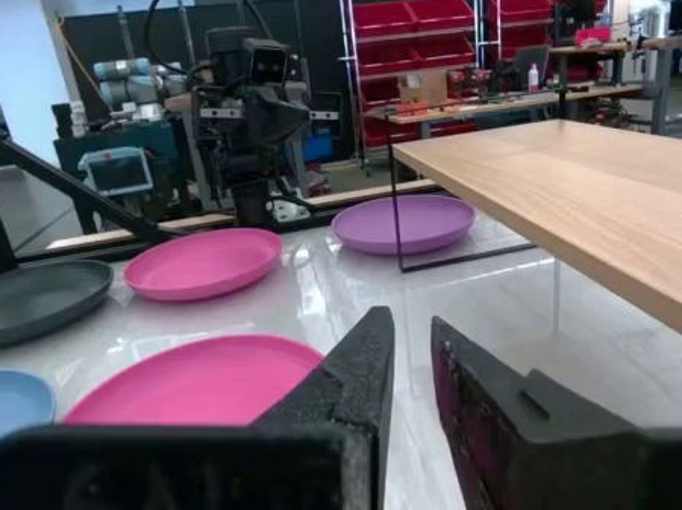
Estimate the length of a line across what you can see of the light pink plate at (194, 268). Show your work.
True span ≈ 17.8 cm
Edge pixels: (129, 284), (280, 246)
Span in pixels = √((280 − 129)² + (284 − 246)²) = 156 px
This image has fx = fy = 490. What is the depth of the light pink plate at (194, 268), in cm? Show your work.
Distance = focal length × true span ÷ span in pixels = 490 × 17.8 ÷ 156 = 55.9 cm
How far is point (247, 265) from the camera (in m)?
0.597
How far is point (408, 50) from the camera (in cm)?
369.2
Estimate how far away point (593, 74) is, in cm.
345.2
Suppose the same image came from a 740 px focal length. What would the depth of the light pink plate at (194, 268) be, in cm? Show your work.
Distance = focal length × true span ÷ span in pixels = 740 × 17.8 ÷ 156 = 84.4 cm
